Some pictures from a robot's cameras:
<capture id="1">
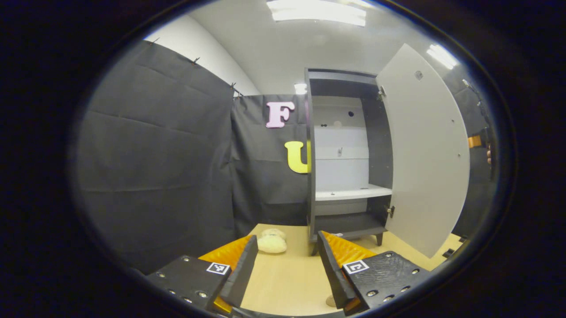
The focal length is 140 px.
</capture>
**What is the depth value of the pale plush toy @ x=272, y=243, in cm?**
57.7 cm.

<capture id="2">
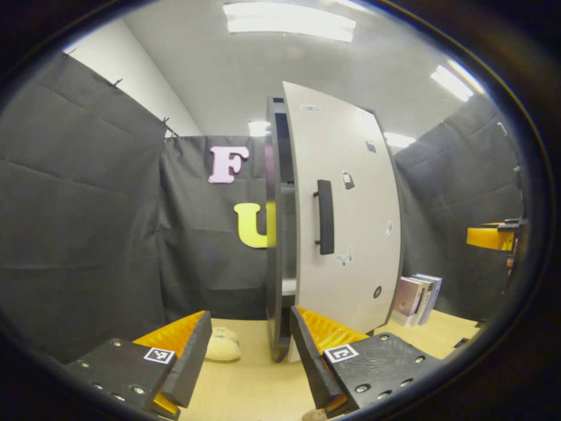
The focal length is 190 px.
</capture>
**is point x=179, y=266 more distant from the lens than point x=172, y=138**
no

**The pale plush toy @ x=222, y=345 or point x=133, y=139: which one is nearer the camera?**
Pretty sure it's the pale plush toy @ x=222, y=345.

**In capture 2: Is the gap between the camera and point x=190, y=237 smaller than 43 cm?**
no

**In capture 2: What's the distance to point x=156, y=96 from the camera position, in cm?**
Close to 157.6 cm.

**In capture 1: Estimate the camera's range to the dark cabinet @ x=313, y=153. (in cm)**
53.6 cm or so.

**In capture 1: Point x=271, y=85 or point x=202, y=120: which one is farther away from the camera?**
Point x=271, y=85, it's more distant.

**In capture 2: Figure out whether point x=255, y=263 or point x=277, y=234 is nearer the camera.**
The closer one is point x=277, y=234.

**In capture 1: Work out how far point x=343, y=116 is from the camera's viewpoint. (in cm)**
The depth is 79.4 cm.

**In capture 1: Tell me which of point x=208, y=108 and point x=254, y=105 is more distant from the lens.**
Point x=254, y=105 is the more distant one.

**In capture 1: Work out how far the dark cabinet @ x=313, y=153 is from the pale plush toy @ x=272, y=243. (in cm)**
Just about 52.2 cm.

